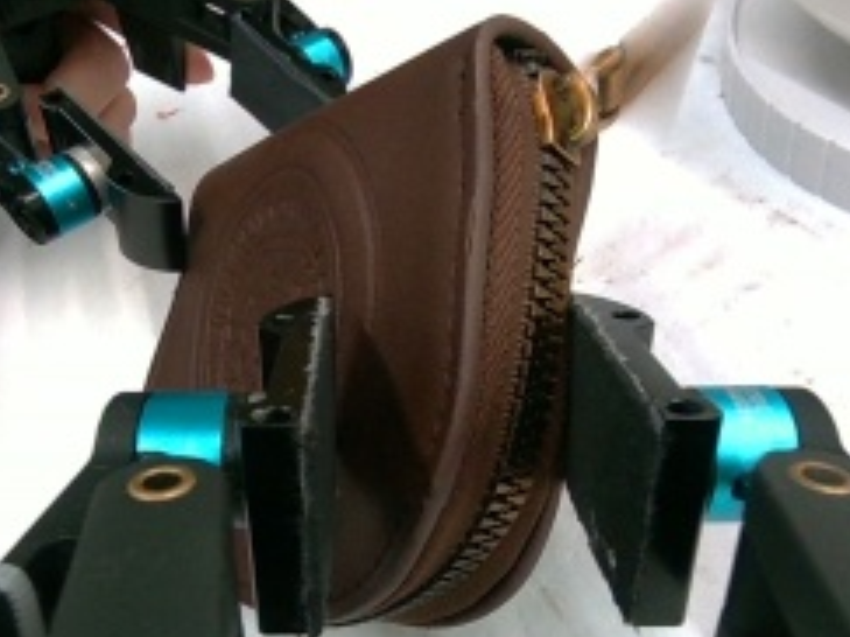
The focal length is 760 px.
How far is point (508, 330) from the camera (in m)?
0.10
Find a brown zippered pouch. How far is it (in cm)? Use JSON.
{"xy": [400, 208], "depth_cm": 10.3}
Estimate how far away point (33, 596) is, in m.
0.07
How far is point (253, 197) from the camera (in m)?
0.14
